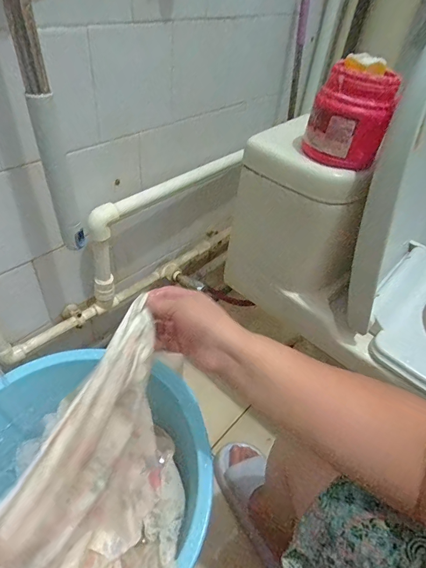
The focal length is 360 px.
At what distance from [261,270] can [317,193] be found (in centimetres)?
17.7

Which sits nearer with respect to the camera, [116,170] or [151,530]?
[151,530]

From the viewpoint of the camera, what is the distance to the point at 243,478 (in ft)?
2.410

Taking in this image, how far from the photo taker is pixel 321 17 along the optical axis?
819mm

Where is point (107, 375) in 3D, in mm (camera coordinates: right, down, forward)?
(-109, 95, 369)

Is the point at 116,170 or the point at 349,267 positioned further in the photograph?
the point at 116,170

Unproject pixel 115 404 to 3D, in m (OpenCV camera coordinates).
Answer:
(-0.103, 0.128, 0.380)

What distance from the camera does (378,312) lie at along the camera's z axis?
0.582 meters

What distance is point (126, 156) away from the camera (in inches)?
23.34

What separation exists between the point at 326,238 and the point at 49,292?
18.83 inches

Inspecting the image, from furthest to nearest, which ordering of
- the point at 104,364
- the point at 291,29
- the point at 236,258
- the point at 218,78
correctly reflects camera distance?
the point at 218,78 > the point at 291,29 > the point at 236,258 > the point at 104,364

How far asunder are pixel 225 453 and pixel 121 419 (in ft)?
1.503

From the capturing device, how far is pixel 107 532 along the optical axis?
0.434 m

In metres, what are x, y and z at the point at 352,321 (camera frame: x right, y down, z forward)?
(0.223, 0.061, 0.573)

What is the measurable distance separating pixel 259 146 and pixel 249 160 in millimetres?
26

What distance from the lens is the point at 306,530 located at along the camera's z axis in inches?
15.19

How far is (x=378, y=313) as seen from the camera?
1.907ft

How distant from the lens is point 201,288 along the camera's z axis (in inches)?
29.68

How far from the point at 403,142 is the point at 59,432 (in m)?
0.527

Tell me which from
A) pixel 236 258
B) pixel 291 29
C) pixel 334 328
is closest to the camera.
pixel 334 328

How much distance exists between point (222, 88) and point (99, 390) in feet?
2.918

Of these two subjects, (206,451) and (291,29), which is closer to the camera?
(206,451)

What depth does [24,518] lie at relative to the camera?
0.328 meters
